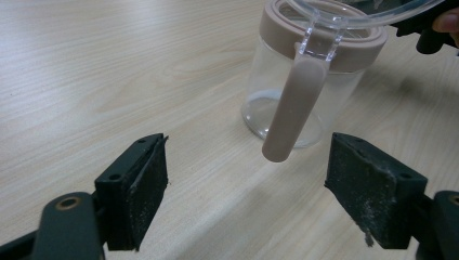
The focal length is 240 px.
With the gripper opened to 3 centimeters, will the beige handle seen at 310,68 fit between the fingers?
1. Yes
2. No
1.
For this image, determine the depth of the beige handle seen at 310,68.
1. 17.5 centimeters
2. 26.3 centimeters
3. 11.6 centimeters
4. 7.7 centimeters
3.
